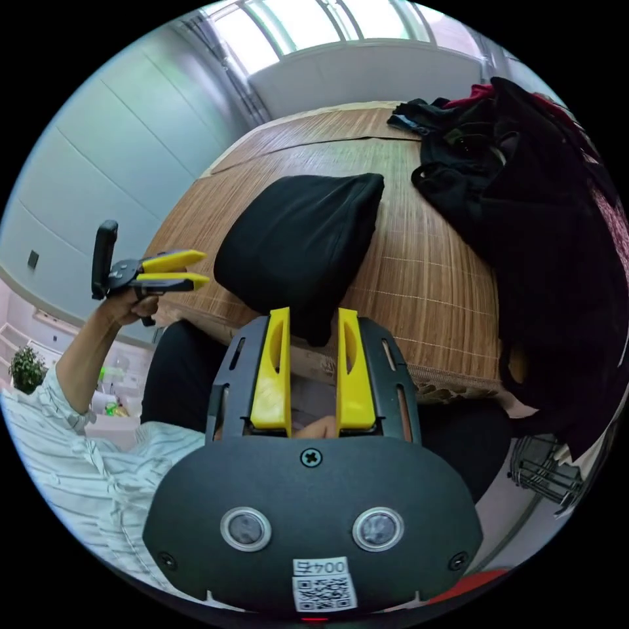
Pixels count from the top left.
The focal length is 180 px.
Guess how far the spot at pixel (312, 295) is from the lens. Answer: about 27.2 cm
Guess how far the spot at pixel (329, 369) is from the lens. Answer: about 35.9 cm
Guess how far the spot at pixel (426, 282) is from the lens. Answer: about 31.5 cm
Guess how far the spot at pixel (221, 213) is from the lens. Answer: about 64.5 cm
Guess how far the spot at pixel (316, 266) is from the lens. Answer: about 27.2 cm
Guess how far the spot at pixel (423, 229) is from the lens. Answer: about 35.4 cm
